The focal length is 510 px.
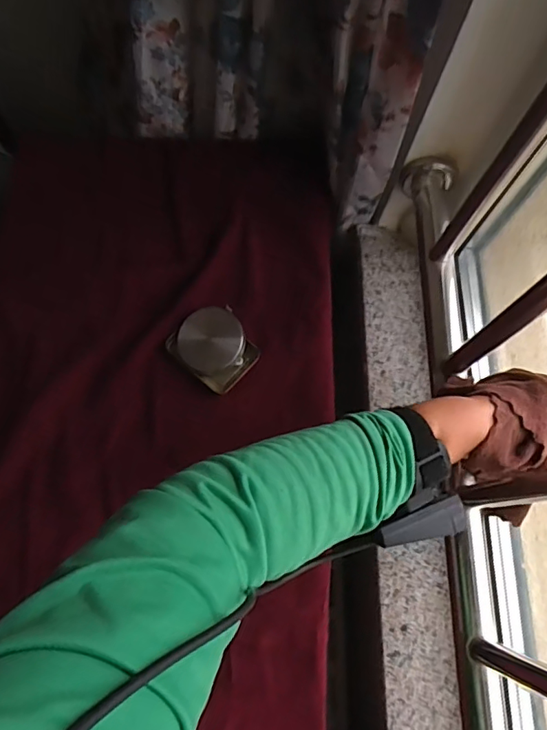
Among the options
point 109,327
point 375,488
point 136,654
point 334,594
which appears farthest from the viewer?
point 334,594

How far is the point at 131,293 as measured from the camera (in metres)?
0.627

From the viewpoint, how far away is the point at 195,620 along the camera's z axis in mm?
228

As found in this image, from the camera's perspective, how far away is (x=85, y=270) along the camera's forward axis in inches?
25.29

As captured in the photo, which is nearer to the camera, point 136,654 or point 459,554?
point 136,654

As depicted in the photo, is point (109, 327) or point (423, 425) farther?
point (109, 327)

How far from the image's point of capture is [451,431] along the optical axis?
1.225 feet

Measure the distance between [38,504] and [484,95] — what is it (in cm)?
62.1

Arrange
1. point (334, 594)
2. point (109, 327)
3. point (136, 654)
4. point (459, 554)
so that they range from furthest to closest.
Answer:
point (334, 594) → point (109, 327) → point (459, 554) → point (136, 654)

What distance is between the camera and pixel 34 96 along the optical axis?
1111 millimetres

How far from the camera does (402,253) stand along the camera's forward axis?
2.325 ft

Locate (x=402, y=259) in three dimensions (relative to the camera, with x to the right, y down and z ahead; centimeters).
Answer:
(17.3, -14.3, 70.7)

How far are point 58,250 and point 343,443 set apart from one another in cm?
48.0

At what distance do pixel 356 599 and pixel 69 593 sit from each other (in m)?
0.603

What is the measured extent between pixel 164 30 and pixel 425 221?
383 mm

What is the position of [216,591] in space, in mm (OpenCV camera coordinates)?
(-28, 110, 247)

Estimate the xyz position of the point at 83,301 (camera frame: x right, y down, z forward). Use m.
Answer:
(-0.235, -0.079, 0.624)

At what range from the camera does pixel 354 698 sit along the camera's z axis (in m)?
0.702

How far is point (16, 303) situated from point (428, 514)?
1.665ft

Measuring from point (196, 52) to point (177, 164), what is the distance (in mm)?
131

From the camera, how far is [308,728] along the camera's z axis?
0.493 metres

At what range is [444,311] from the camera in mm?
556

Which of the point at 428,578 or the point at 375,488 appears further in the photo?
the point at 428,578
